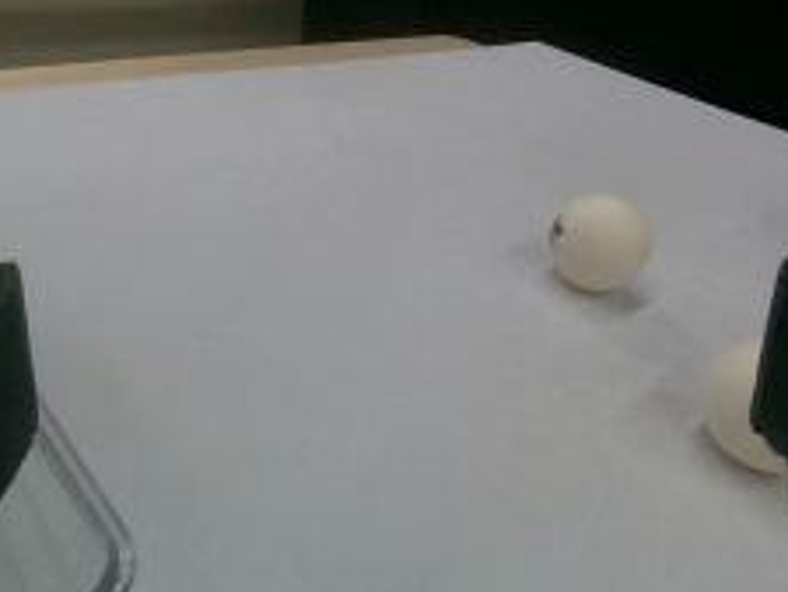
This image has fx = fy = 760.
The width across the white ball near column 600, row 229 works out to 3.7 centimetres.
